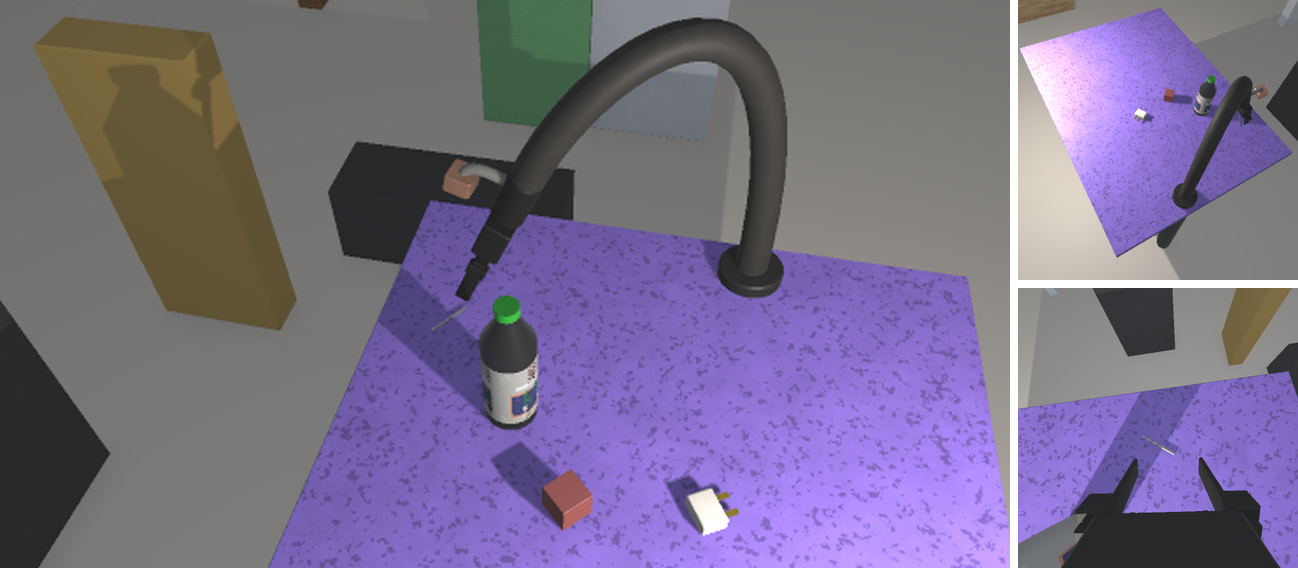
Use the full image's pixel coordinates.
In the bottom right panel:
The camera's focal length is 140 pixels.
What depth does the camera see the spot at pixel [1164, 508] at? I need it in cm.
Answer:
Maybe 19.8 centimetres.
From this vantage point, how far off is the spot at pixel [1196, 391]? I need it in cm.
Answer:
22.8 centimetres.
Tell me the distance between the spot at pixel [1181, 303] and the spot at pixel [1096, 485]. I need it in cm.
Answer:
Looks like 183.5 centimetres.
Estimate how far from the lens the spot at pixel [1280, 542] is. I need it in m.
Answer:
About 0.165 metres.
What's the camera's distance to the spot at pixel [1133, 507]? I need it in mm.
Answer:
It's 206 millimetres away.
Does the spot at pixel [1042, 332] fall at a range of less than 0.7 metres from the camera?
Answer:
no
